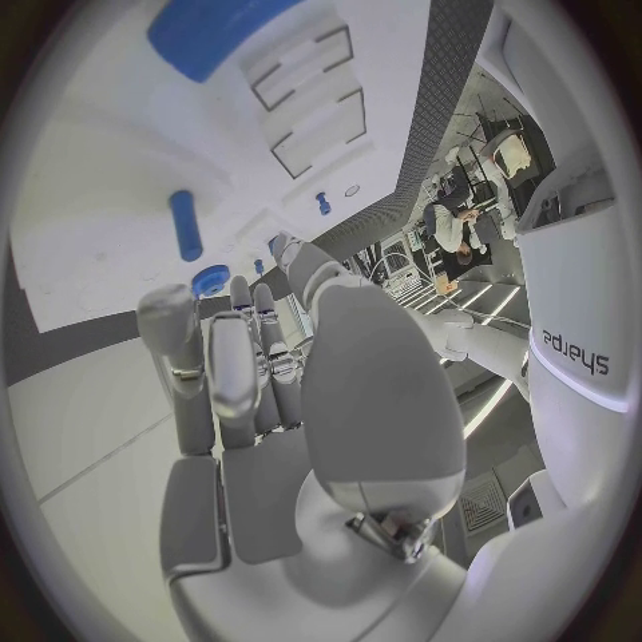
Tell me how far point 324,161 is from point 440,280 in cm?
340.6

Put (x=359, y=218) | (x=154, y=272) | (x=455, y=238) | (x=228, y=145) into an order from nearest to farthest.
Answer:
1. (x=228, y=145)
2. (x=154, y=272)
3. (x=359, y=218)
4. (x=455, y=238)

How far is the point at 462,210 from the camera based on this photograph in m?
1.371

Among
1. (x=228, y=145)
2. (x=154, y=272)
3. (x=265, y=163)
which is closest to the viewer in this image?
(x=228, y=145)

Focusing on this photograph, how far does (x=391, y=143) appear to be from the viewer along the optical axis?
15.2 centimetres

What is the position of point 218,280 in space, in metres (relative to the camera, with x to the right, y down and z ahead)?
(-0.140, -0.048, 0.240)

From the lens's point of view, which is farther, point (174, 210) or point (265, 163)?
point (265, 163)

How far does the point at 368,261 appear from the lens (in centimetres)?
80.8

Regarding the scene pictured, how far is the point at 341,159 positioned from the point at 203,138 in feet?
0.401

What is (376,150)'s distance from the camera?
6.13 inches

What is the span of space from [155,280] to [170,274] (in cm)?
1.9

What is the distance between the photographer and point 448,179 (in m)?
1.382

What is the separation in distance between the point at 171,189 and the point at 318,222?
0.663ft

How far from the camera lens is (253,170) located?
0.393ft

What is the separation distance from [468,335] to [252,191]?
0.534 m

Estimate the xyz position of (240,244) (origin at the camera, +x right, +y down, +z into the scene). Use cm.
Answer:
(-9.6, -7.9, 21.3)

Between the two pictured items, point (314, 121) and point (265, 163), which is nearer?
point (314, 121)

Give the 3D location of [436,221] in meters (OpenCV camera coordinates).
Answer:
(1.213, -0.796, 1.460)

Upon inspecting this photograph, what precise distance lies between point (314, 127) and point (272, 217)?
10.5 cm

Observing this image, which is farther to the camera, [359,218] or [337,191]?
[359,218]

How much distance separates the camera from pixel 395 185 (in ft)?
0.830

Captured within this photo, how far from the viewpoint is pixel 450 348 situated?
40.4 centimetres

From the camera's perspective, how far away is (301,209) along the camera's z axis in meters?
0.203
